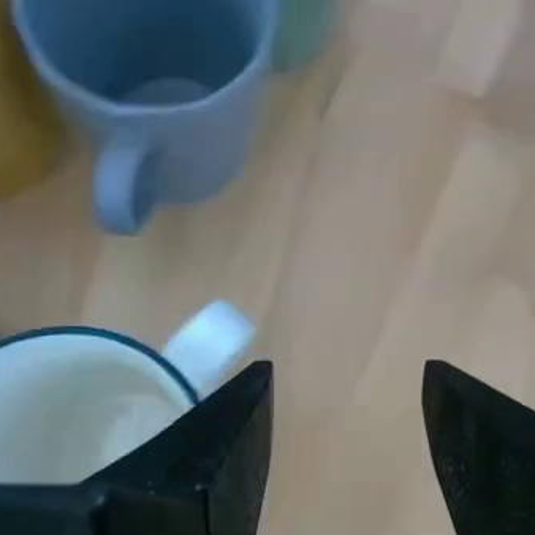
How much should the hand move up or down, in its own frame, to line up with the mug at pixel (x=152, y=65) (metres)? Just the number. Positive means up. 0.074
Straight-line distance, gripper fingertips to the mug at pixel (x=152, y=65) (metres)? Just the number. 0.213
